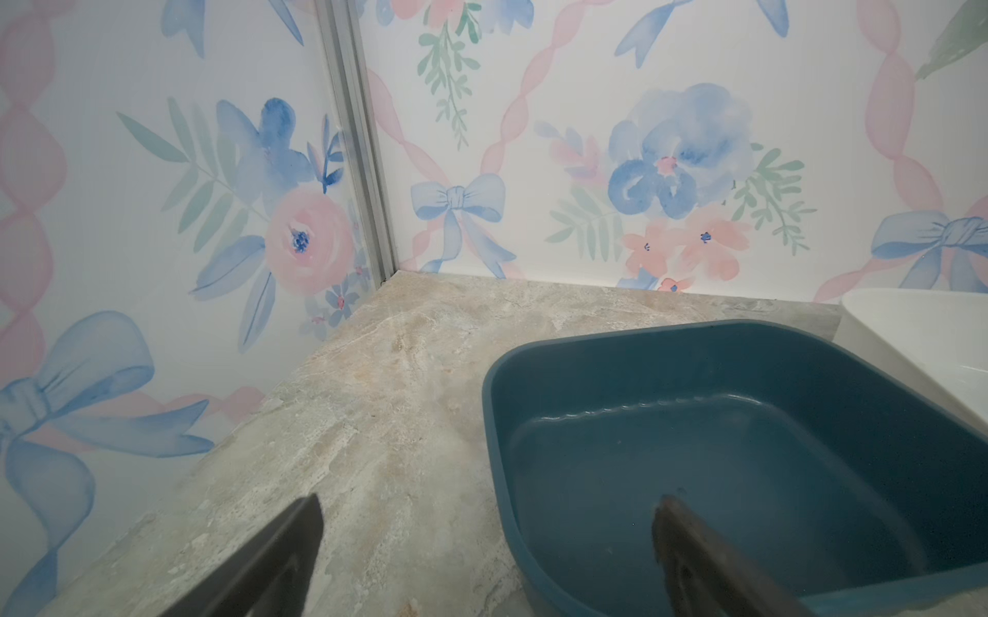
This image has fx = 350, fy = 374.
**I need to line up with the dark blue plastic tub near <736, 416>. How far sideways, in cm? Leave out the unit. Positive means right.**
+19.5

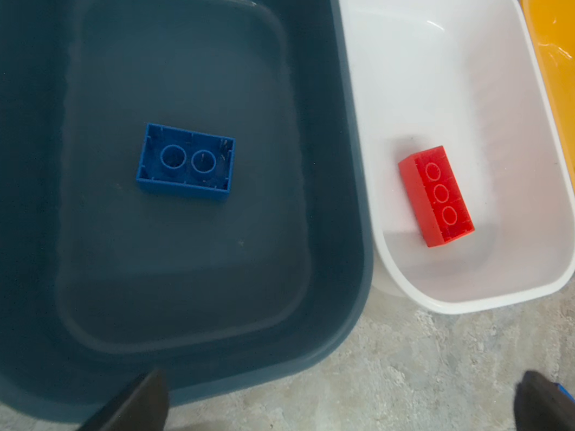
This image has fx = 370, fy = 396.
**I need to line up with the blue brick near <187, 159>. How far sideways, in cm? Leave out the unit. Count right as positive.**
-8.6

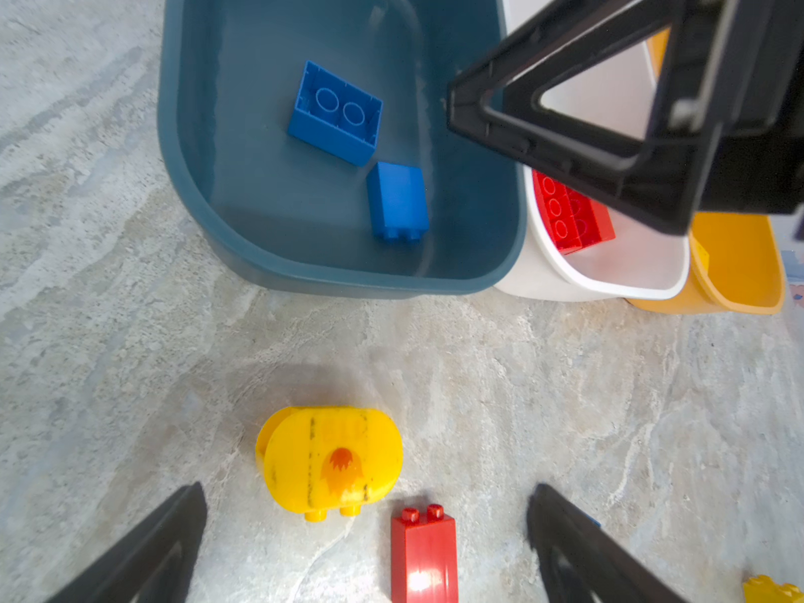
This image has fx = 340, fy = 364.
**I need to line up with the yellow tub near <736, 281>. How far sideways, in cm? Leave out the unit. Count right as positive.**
+36.4

